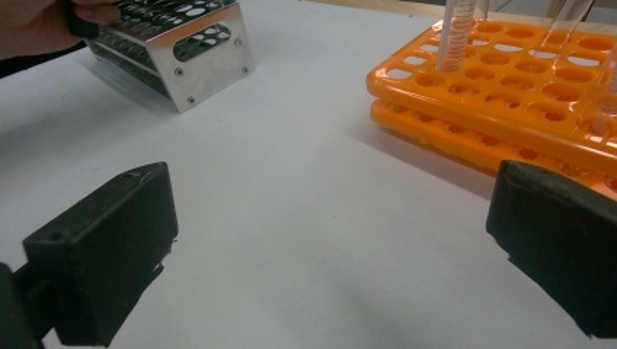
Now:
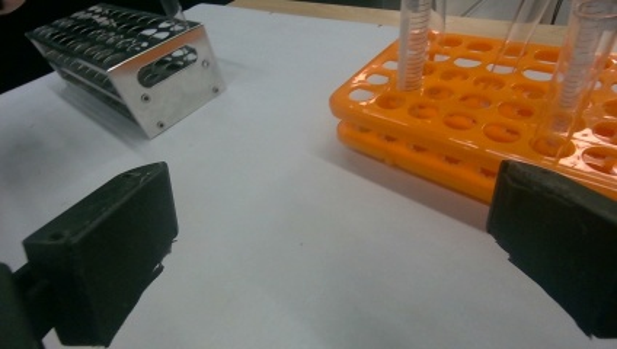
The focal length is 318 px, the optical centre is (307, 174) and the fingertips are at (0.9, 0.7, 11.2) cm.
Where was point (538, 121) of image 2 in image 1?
[586, 103]
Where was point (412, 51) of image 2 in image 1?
[454, 35]
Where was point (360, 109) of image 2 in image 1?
[397, 88]
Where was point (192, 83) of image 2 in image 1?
[224, 61]
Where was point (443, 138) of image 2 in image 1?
[483, 119]
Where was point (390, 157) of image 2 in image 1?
[425, 137]
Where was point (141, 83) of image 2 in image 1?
[176, 57]
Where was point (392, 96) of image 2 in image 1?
[431, 76]
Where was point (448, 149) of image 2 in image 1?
[488, 129]
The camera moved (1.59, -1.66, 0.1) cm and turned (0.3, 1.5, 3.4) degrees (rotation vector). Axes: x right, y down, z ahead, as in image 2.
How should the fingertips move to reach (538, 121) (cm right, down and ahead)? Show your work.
In image 1: (586, 103)
Lens distortion: small
Without the rotation = (586, 103) rotated by (-0.3, -1.5, -3.4) degrees = (567, 90)
Disparity in y = 90 − 121 = -31 px
Pixels from centre = 90 − 174 = -84 px
Depth = (focal length × move down − pixels from centre × move ahead) ÷ disparity = (318 × (-1.66) − (-84) × 0.1) ÷ (-31) = (-527.88 − (-8.4)) ÷ (-31) = -519.48 ÷ (-31) = 16.8 cm
Right of the camera ≈ 12.4 cm
Down from the camera ≈ -2.8 cm
From the fingertips = (right, down, depth) − fingertips = (12.4, -2.8, 16.8) − (0.9, 0.7, 11.2) = (11.5, -3.5, 5.6) cm
If I closed now, would that point be between the fingertips? no
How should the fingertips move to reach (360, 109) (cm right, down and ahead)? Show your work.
In image 1: (397, 88)
Lens distortion: small
Without the rotation = (397, 88) rotated by (-0.3, -1.5, -3.4) degrees = (383, 85)
Disparity in y = 85 − 109 = -24 px
Pixels from centre = 85 − 174 = -89 px
Depth = (focal length × move down − pixels from centre × move ahead) ÷ disparity = (318 × (-1.66) − (-89) × 0.1) ÷ (-24) = (-527.88 − (-8.9)) ÷ (-24) = -518.98 ÷ (-24) = 21.6 cm
Right of the camera = (x − centre x) × depth ÷ focal length = (360 − 307) × 21.6 ÷ 318 = 3.6 cm
Down from the camera = (y − centre y) × depth ÷ focal length = (109 − 174) × 21.6 ÷ 318 = -4.4 cm
From the fingertips = (right, down, depth) − fingertips = (3.6, -4.4, 21.6) − (0.9, 0.7, 11.2) = (2.7, -5.1, 10.4) cm
If I closed now, would that point be between the fingertips? no
